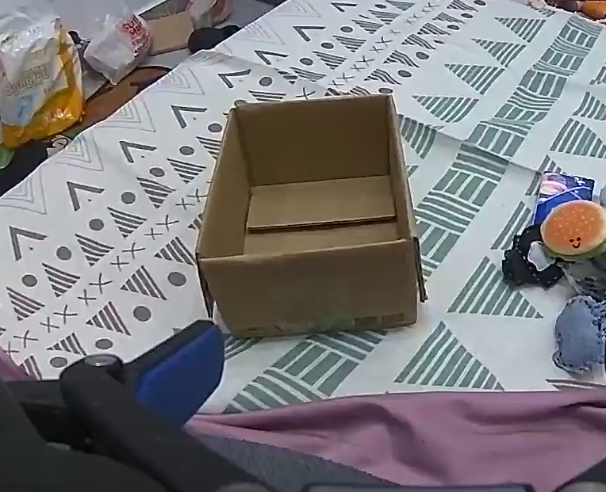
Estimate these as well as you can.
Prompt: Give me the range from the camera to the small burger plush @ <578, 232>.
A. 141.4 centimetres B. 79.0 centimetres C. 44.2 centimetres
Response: C. 44.2 centimetres

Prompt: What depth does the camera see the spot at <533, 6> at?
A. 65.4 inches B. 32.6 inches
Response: B. 32.6 inches

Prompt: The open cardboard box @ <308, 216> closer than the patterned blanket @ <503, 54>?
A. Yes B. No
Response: A. Yes

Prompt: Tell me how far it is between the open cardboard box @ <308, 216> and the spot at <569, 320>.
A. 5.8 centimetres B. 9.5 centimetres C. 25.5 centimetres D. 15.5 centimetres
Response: C. 25.5 centimetres

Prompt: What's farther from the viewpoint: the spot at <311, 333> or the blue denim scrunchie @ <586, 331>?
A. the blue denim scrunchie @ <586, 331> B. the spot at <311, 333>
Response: B. the spot at <311, 333>

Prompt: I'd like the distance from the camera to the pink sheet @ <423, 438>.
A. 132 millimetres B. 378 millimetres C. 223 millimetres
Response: B. 378 millimetres

